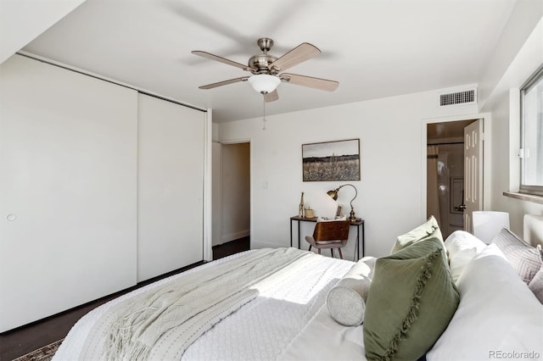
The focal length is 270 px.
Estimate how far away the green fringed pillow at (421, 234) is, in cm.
170.8
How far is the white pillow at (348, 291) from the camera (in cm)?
118.8
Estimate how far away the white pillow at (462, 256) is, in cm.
146.0
